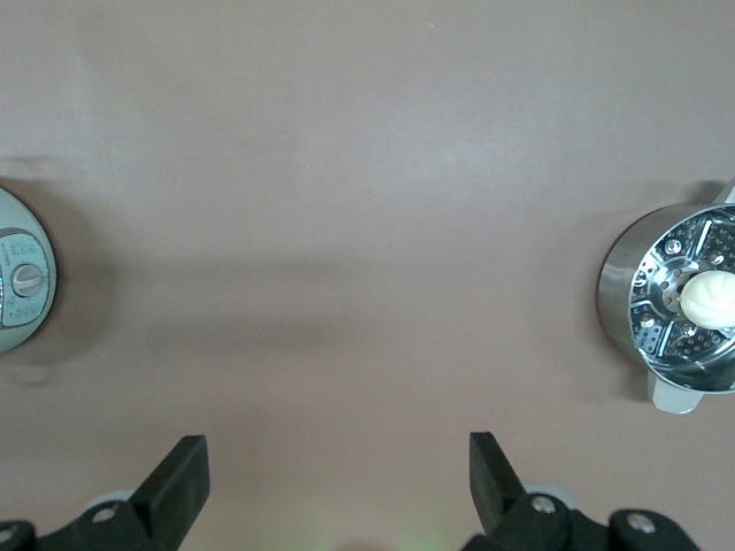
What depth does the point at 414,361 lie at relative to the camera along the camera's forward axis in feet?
2.080

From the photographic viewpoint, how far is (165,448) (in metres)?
0.666

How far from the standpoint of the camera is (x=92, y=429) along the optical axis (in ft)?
2.178

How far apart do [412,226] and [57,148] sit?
49.0 cm

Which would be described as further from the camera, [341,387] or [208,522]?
[208,522]

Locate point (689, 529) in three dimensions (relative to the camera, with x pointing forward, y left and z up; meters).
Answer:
(0.672, -0.486, -0.385)

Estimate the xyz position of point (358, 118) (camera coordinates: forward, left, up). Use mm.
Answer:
(579, 15, 207)

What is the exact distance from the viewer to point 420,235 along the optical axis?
1.981ft

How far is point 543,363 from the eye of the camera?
0.631 metres

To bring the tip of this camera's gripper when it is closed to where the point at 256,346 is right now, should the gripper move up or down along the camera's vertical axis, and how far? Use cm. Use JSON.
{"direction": "down", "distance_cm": 3.9}

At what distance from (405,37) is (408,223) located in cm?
23.5

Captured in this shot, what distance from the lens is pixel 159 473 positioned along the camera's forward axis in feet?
0.408

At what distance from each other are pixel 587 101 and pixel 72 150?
26.95 inches

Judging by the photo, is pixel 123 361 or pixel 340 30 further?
pixel 123 361

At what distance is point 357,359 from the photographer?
2.085ft

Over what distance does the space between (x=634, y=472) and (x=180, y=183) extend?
0.776 meters

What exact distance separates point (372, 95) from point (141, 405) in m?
0.553

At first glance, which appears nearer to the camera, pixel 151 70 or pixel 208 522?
pixel 151 70

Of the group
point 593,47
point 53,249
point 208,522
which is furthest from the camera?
point 208,522

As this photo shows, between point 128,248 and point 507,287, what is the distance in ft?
1.735

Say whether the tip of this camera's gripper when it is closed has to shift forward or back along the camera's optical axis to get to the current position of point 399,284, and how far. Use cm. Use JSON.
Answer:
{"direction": "forward", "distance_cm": 45.2}

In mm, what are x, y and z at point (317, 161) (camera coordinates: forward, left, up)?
(589, 70, 154)

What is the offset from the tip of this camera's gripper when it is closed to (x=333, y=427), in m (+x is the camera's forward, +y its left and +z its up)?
(0.490, 0.043, -0.162)

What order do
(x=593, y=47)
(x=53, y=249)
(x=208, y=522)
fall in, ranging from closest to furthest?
(x=593, y=47) < (x=53, y=249) < (x=208, y=522)

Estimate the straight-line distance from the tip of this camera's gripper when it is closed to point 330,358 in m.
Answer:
0.478

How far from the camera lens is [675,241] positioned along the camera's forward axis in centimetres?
58.9

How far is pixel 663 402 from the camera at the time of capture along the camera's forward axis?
58.8 centimetres
